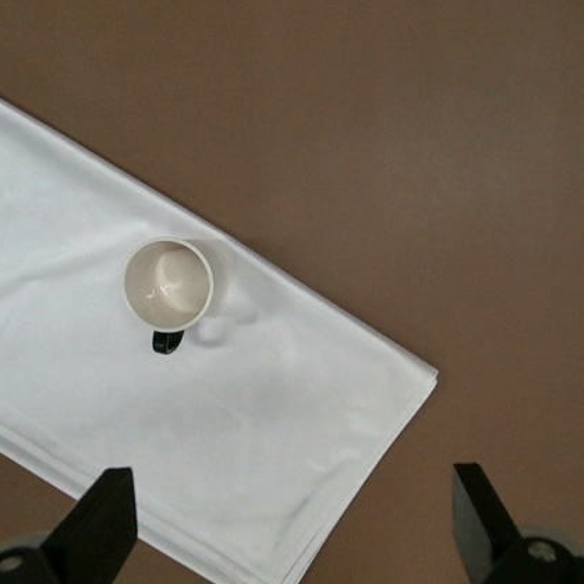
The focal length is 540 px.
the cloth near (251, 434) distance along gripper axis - 362 mm.
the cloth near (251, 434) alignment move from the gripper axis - 65 mm left, 140 mm down.
